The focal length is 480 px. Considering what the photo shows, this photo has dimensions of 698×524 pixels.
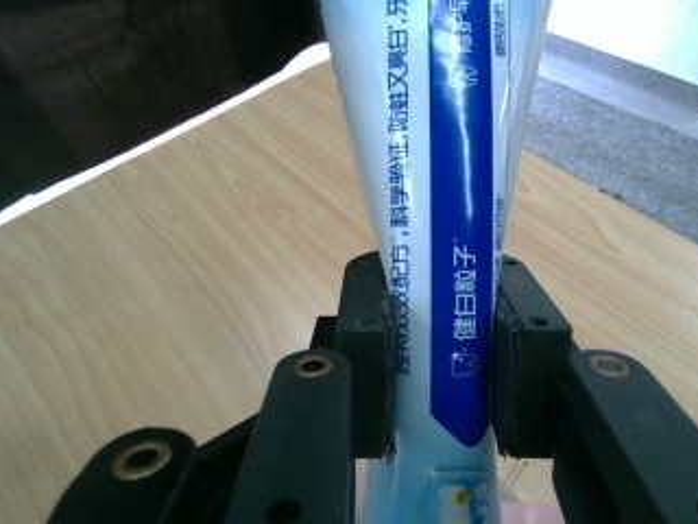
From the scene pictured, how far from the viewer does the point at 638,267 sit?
0.320 meters

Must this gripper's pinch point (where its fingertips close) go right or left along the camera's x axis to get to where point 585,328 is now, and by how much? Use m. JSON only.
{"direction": "right", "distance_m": 0.136}

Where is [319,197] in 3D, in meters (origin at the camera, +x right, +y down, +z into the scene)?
(-0.024, -0.054, 0.401)

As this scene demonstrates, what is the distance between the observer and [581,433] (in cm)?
6.4

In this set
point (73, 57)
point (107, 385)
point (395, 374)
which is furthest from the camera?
point (73, 57)

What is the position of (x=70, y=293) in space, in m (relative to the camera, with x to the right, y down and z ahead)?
(-0.206, 0.024, 0.370)

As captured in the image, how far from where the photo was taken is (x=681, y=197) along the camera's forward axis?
3.676 feet

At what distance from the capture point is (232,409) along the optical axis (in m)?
0.296

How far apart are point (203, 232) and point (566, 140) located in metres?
1.206

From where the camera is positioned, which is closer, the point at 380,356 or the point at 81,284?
the point at 380,356

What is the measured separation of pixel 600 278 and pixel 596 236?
1.52 inches

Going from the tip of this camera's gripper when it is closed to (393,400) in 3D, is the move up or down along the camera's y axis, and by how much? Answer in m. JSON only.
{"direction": "down", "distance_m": 0.019}

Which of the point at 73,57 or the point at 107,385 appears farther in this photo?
the point at 73,57

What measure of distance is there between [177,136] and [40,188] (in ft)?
2.955

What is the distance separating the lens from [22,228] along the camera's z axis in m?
0.423

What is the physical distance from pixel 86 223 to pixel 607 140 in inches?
51.83

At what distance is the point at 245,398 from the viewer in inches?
11.80

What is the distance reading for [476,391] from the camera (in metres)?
0.081

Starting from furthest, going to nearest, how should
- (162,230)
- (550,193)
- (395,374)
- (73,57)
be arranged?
(73,57), (162,230), (550,193), (395,374)

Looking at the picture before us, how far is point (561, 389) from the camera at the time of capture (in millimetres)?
70

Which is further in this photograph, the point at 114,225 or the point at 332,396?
the point at 114,225

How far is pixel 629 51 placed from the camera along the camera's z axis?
4.633 feet

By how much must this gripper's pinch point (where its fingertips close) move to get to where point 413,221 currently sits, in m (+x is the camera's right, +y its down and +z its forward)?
(-0.008, -0.013, -0.031)

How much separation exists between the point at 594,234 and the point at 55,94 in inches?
45.85

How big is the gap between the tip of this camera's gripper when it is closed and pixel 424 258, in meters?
0.032

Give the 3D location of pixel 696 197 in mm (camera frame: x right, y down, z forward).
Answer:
(875, -162, 1114)

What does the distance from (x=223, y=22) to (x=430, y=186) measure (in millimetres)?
1316
